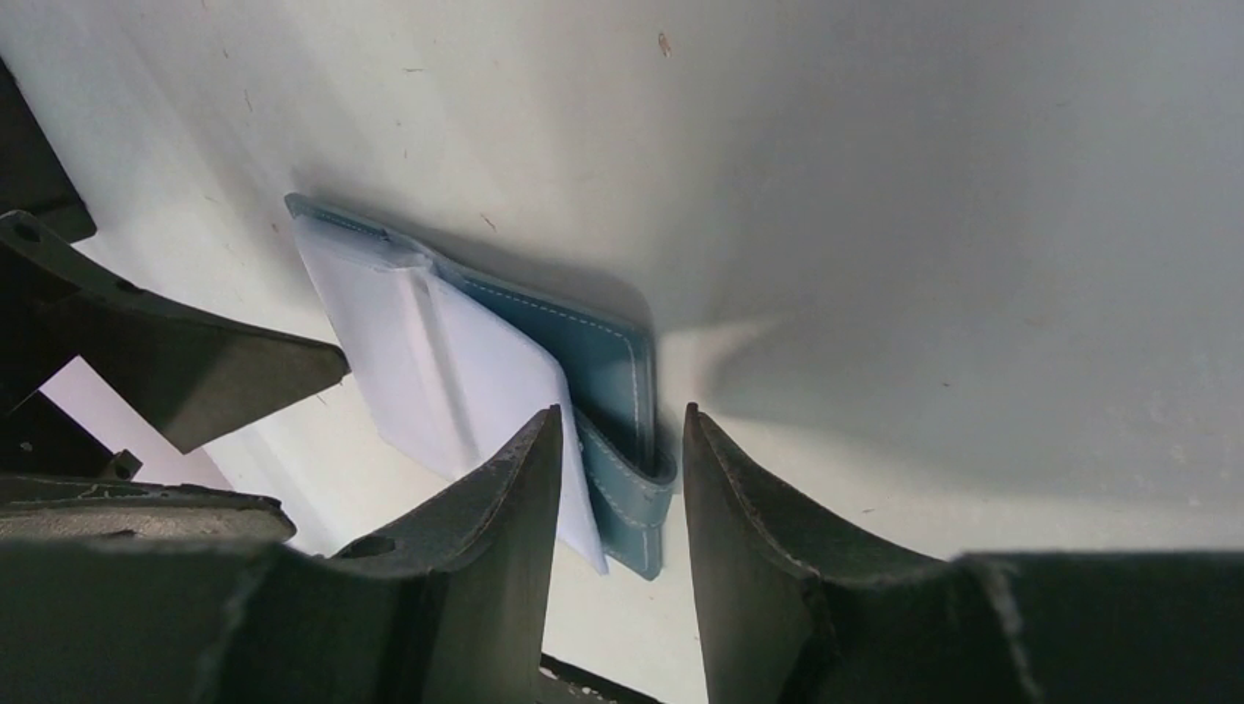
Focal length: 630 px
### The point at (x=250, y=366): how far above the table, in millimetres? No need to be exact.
It's 42 millimeters up.

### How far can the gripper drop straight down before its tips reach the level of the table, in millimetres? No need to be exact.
The tips are 18 millimeters up.

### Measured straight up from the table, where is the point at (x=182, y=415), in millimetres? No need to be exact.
Its height is 66 millimeters.

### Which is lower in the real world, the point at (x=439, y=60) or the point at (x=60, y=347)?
The point at (x=439, y=60) is lower.

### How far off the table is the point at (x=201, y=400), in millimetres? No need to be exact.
Its height is 59 millimeters.

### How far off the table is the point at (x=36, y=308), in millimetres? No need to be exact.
It's 82 millimeters up.

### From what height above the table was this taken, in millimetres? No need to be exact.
The camera is at 102 millimeters.

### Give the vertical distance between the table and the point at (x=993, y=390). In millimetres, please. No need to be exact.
It's 0 millimeters up.

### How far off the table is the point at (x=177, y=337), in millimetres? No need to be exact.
Its height is 55 millimeters.

